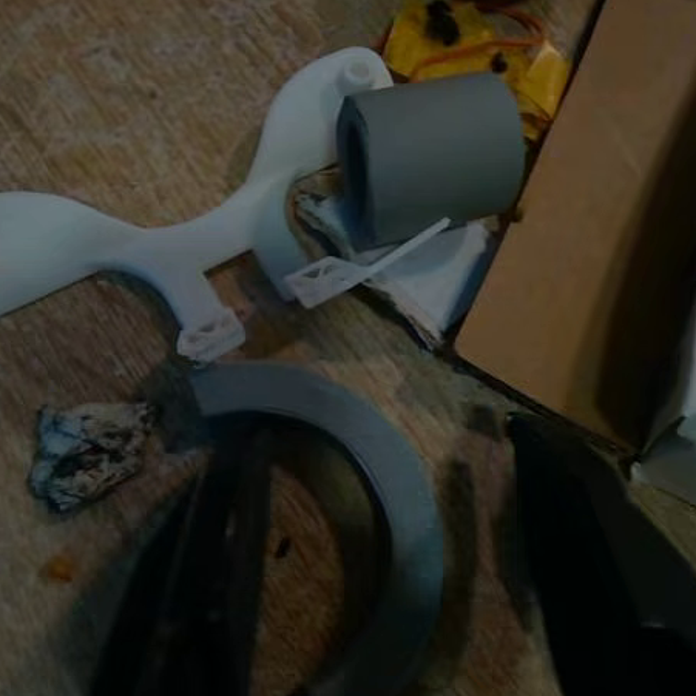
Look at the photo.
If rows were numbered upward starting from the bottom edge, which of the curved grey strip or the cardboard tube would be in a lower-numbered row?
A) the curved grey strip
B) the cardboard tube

A

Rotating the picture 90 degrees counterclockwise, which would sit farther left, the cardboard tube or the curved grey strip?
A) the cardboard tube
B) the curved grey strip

A

